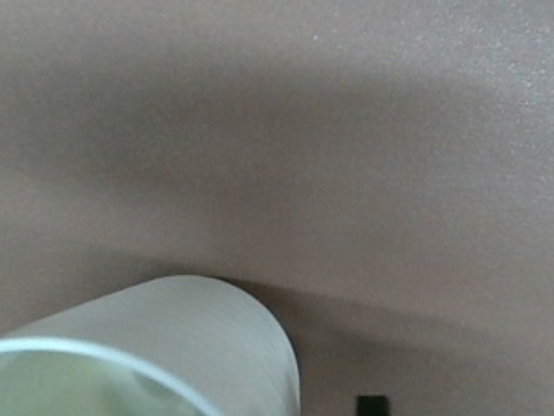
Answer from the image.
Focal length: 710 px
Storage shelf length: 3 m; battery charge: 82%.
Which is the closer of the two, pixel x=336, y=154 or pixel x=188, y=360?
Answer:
pixel x=188, y=360
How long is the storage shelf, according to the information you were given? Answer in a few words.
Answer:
3 m long
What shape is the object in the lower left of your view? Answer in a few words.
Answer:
A rounded cylinder, open at one end
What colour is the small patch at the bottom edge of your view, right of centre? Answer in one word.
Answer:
Black
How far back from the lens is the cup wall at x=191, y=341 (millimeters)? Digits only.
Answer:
126
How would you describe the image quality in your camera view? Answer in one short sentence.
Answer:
The image is soft and grainy, with dim, uneven lighting.
